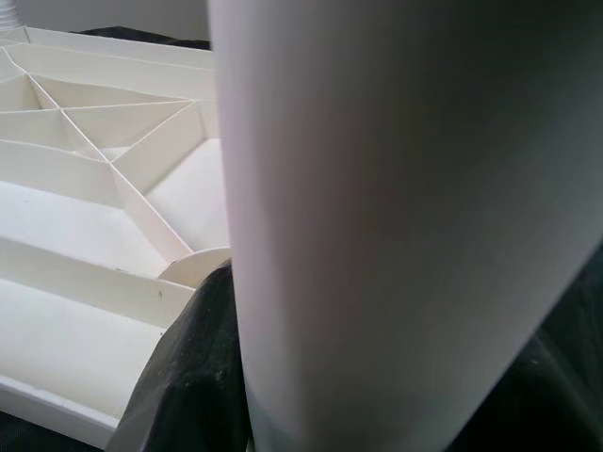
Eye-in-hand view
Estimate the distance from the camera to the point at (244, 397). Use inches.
2.5 in

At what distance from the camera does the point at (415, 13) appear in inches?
1.5 in

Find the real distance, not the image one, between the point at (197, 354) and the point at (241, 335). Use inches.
0.3 in

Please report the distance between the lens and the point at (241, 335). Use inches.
2.4 in

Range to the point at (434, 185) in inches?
1.8 in

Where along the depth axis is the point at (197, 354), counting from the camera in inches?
2.3 in

